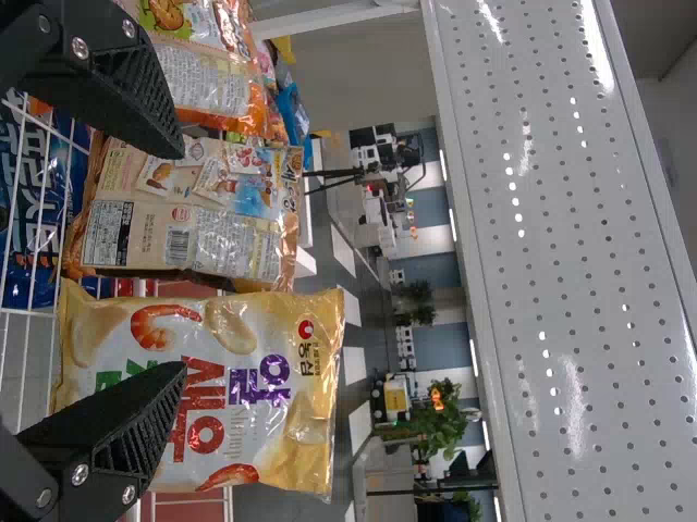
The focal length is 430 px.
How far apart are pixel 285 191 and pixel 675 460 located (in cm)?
40.3

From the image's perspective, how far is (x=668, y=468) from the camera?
33.3cm

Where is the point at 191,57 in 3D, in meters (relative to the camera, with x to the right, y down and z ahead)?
(-0.156, -0.195, 0.410)

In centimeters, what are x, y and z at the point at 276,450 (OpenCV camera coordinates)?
(-6.2, 15.4, 34.1)

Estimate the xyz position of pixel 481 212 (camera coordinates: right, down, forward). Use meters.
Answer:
(0.120, -0.043, 0.400)

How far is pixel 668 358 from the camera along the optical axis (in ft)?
1.149

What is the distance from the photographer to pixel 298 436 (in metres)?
0.351

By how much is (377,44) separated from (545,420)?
6.200 feet

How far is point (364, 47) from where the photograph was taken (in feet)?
6.274

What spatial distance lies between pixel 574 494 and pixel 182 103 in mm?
486

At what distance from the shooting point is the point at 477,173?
16.16 inches

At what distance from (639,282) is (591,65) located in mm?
219

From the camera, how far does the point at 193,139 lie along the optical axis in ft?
1.313

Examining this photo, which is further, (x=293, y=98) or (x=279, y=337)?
(x=293, y=98)

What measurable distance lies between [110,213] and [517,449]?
0.398 m

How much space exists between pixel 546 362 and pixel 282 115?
1525 millimetres

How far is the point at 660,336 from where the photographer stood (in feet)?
1.163

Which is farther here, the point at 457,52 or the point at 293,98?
the point at 293,98

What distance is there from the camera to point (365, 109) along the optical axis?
7.780ft

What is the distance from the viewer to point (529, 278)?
1.244ft
